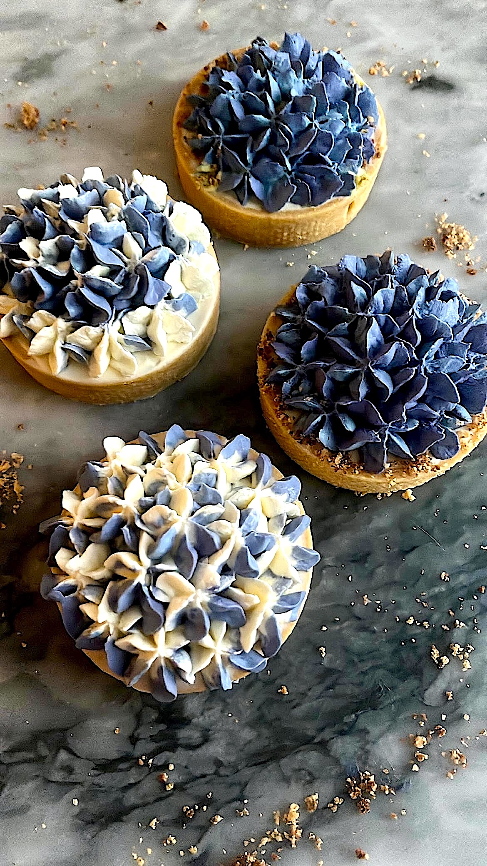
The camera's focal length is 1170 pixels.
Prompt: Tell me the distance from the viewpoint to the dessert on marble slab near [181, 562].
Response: Looks like 13.2in.

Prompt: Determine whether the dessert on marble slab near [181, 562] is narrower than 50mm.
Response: No.

